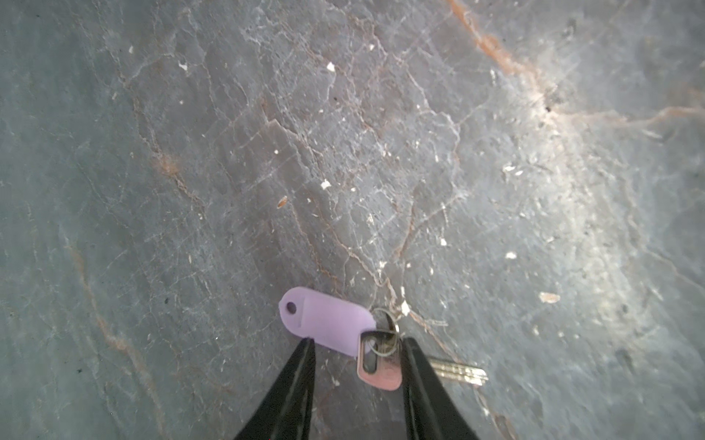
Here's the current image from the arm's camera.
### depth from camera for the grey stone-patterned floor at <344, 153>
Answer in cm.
11.7 cm

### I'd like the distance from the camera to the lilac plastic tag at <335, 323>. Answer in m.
0.116 m

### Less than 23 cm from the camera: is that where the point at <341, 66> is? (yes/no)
Yes

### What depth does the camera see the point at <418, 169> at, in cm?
10.7 cm

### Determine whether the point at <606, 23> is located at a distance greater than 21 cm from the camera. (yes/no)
No

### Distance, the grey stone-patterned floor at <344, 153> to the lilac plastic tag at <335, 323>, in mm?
76 mm

